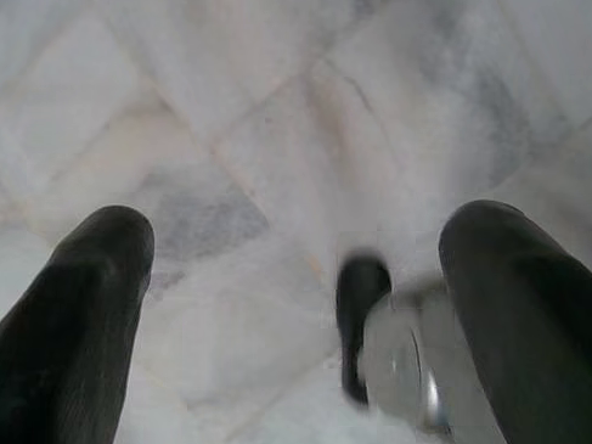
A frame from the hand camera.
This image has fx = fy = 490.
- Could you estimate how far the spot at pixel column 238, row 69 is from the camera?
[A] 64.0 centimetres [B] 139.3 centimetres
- [A] 64.0 centimetres
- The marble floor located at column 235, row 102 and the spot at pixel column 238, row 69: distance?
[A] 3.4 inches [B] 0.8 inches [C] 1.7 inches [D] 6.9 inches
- [C] 1.7 inches
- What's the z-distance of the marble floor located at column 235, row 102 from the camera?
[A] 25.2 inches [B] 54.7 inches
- [A] 25.2 inches
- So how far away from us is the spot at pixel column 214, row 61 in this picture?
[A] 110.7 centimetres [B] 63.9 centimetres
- [B] 63.9 centimetres
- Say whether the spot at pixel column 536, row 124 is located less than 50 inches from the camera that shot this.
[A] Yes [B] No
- [A] Yes
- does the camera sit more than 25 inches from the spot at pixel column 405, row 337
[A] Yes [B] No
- [B] No
